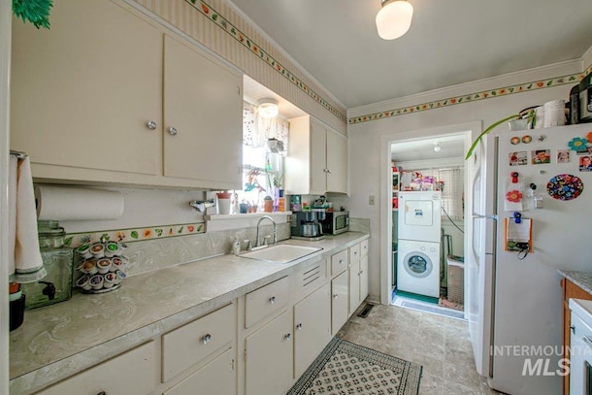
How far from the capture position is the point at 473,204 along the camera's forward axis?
6.46 ft

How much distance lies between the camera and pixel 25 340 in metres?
0.63

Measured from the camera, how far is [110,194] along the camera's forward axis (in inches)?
41.1

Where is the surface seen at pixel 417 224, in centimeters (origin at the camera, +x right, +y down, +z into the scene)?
(187, 42, 354)

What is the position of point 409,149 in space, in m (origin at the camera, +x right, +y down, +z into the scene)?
(1.82, -0.77, 3.72)

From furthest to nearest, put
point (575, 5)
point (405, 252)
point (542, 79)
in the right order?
point (405, 252)
point (542, 79)
point (575, 5)

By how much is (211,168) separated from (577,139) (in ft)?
6.91

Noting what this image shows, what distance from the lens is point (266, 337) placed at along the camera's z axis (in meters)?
1.23

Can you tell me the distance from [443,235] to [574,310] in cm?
316

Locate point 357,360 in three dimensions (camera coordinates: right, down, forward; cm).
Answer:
(49, 129, 184)

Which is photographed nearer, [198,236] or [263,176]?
[198,236]

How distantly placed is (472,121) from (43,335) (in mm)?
3258

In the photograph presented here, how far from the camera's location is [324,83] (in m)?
2.46

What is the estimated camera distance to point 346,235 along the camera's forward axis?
2.68 m

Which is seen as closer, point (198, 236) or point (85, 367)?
point (85, 367)

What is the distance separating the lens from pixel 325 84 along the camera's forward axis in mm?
2482

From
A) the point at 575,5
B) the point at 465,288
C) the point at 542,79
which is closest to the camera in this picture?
the point at 575,5

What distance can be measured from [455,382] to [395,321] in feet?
2.68

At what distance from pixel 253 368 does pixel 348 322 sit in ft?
5.09

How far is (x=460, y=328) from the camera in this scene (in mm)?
2328

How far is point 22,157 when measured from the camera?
1.77 ft

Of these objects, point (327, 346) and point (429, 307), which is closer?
point (327, 346)

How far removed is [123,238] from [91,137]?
53cm
